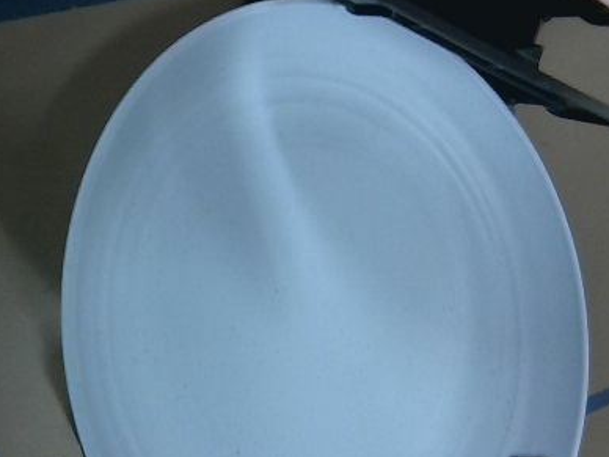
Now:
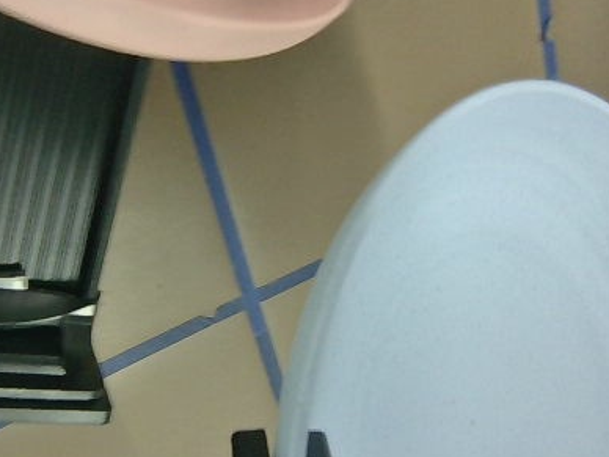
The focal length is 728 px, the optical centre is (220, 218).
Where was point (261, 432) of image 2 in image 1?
on the gripper
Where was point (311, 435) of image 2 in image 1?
on the gripper
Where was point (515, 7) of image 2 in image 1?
out of view
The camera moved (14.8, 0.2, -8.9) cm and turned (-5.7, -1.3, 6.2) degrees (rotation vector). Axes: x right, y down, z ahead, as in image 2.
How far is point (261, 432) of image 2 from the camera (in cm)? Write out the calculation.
Same point in image 1: it moves with the camera, so can't triangulate
Depth by eye ≈ 15.7 cm
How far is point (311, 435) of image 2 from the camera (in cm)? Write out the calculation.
Same point in image 1: it moves with the camera, so can't triangulate
Depth by eye ≈ 15.2 cm
